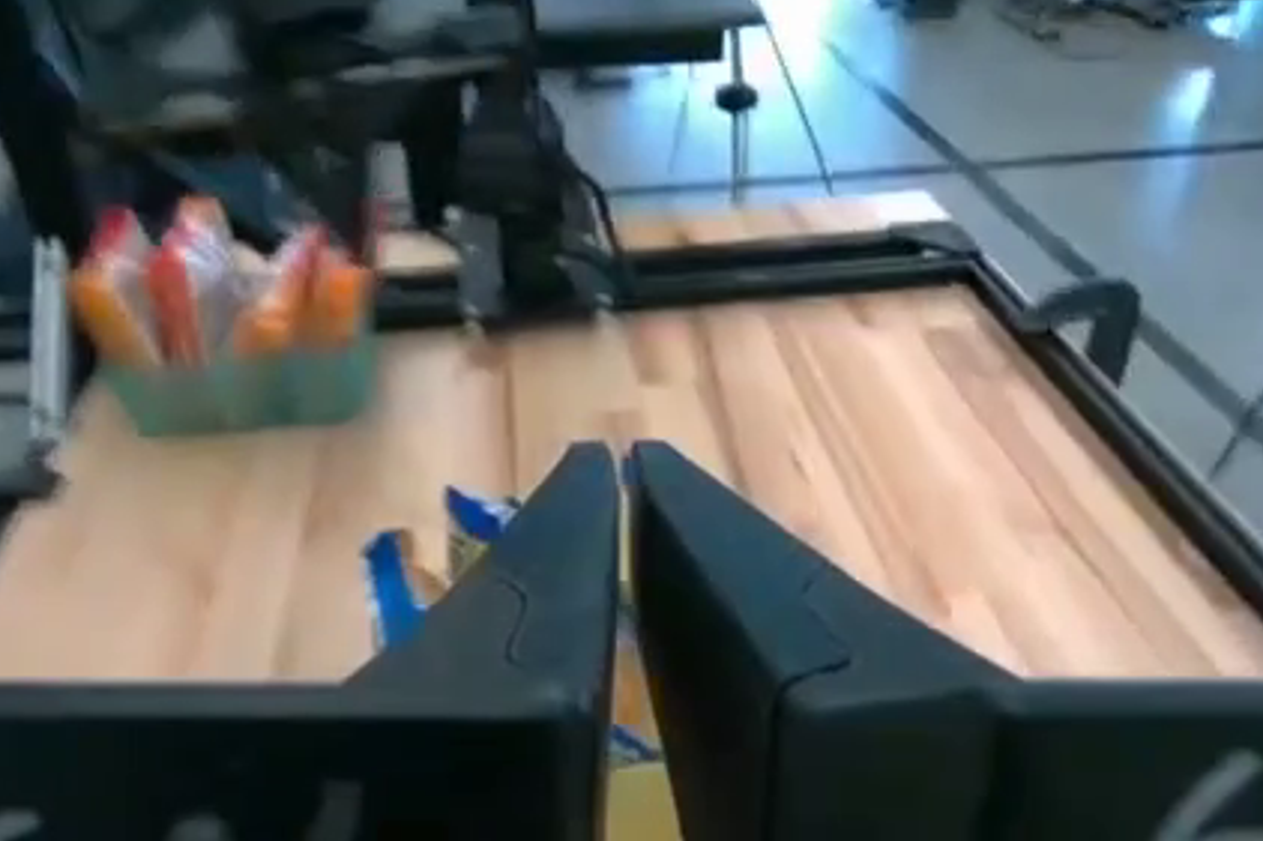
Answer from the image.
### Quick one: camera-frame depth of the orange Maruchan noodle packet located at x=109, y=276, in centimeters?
About 65cm.

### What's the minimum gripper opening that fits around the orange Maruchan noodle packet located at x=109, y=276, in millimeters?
About 48mm.

